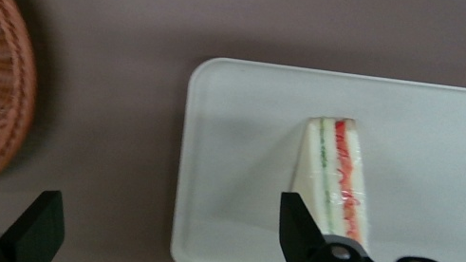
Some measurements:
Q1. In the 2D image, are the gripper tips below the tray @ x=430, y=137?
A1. Yes.

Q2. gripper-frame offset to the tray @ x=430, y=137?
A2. 25.5 cm right, 4.7 cm down, 21.8 cm forward.

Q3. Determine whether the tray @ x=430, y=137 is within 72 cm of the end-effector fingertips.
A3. Yes.

